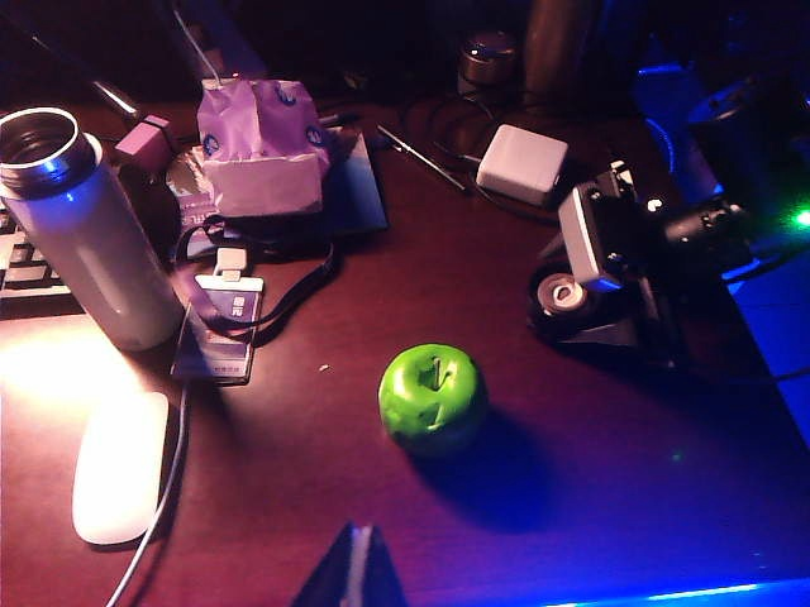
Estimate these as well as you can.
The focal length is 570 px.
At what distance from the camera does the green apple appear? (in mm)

395 mm

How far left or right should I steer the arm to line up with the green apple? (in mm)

19 mm to the right

